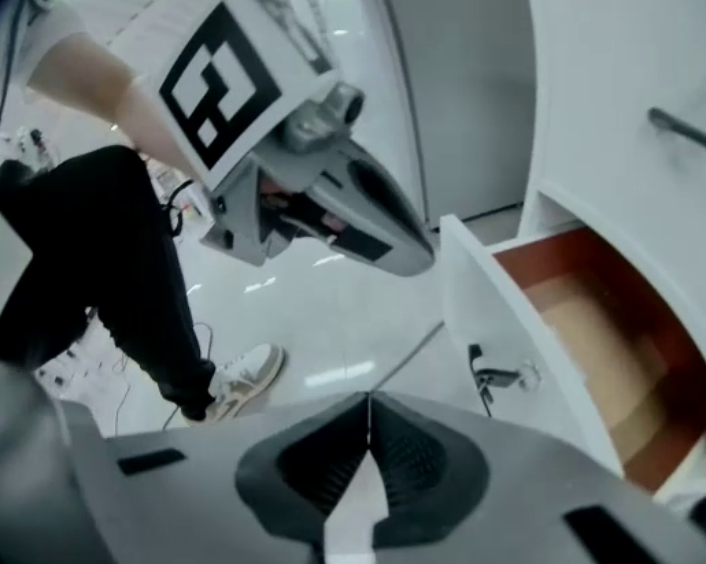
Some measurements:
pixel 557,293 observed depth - 217 mm
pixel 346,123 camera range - 112 mm
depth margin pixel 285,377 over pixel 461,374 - 116 mm
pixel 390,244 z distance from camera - 118 mm
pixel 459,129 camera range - 359 mm
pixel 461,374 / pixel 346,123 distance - 367 mm
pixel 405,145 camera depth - 384 mm
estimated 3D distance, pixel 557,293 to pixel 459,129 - 386 mm
